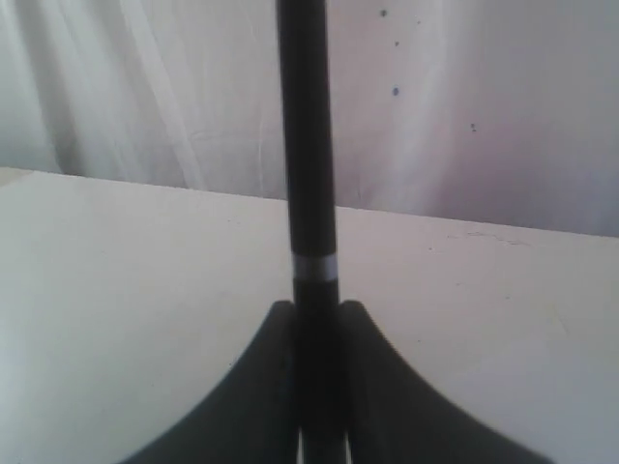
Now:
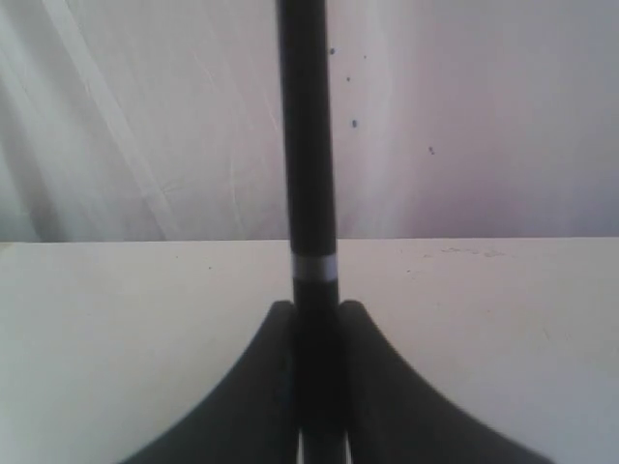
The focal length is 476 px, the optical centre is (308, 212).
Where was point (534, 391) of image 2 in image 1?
[550, 382]
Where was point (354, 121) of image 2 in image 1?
[396, 89]
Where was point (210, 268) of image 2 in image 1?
[230, 221]
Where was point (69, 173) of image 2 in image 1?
[98, 110]
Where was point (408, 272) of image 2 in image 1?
[432, 249]
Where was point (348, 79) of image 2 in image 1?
[396, 44]
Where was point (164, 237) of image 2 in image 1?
[186, 185]
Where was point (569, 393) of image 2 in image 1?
[586, 390]
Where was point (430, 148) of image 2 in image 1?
[471, 127]
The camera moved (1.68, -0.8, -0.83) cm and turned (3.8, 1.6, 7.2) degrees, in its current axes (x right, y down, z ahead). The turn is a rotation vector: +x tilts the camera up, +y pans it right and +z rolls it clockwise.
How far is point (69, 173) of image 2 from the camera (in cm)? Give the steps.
Match in image 1: (98, 110)
Lens distortion: small
Corrected for the turn = (98, 110) rotated by (-3.8, -1.6, -7.2) degrees = (75, 169)
Parallax in x = 75 - 69 = 6 px, too small to triangulate
Depth by eye ≈ 112.6 cm
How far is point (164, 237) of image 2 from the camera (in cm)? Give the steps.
Match in image 1: (186, 185)
Lens distortion: small
Corrected for the turn = (186, 185) rotated by (-3.8, -1.6, -7.2) degrees = (171, 233)
Parallax in x = 171 - 164 = 7 px, too small to triangulate
Depth by eye ≈ 106.1 cm
